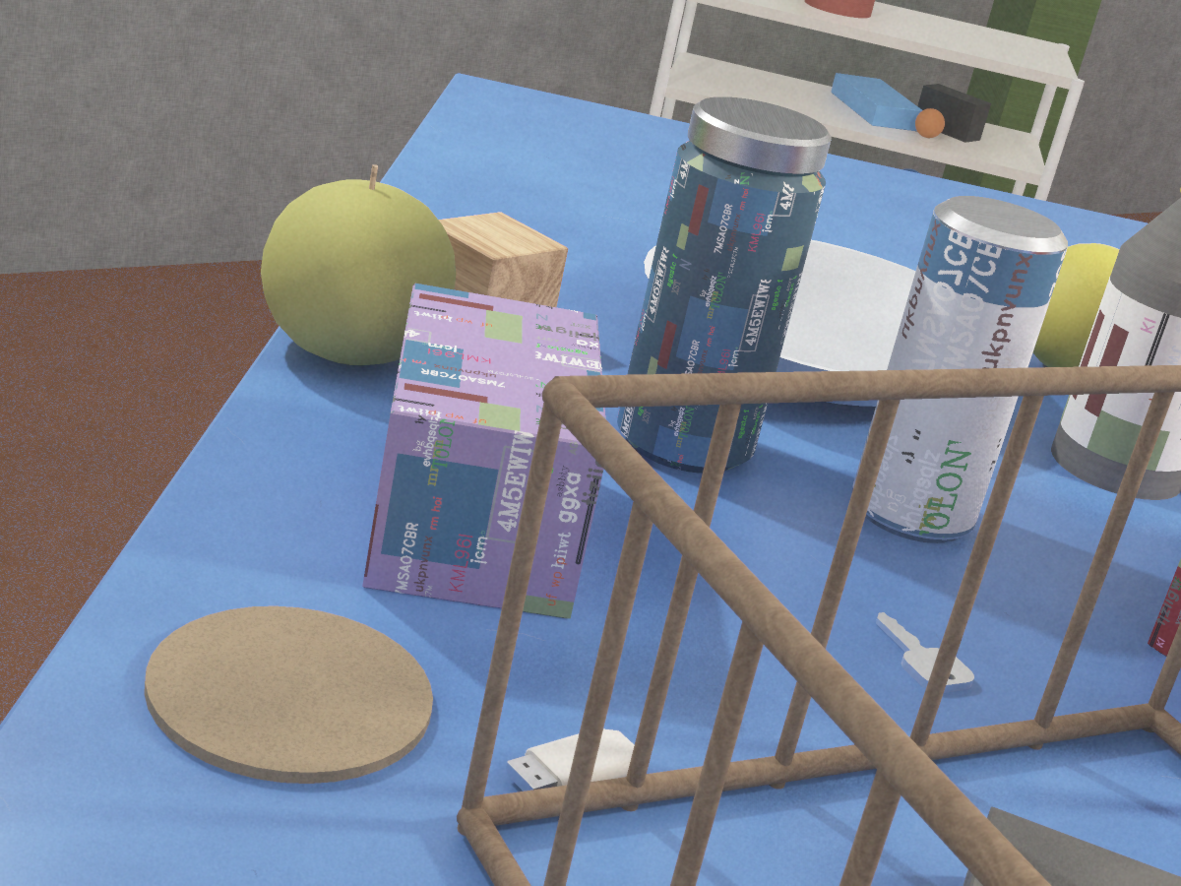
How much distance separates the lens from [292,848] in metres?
0.475

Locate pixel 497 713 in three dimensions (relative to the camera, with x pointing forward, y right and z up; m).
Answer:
(0.476, -0.025, -0.073)

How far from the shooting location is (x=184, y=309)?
2.967 metres

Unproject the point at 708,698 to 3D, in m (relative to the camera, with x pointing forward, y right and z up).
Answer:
(0.581, 0.039, -0.085)

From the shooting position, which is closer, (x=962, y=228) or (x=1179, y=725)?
(x=1179, y=725)

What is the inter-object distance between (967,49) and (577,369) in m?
2.020

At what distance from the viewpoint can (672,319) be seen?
705mm

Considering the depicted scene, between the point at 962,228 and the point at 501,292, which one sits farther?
the point at 501,292

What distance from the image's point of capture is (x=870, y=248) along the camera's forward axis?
1060 millimetres

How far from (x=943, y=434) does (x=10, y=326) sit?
2.346m

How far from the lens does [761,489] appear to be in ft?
2.398

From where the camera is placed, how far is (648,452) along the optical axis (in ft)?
2.391

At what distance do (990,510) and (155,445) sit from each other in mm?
2127

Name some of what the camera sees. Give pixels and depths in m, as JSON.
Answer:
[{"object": "key", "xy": [923, 658], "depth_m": 0.626}, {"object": "jar", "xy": [725, 268], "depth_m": 0.688}]

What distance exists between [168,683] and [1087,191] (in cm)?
439.4

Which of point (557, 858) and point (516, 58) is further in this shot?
point (516, 58)

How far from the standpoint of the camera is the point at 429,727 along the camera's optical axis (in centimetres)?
53.6

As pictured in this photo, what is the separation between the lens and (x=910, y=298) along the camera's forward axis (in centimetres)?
69.3
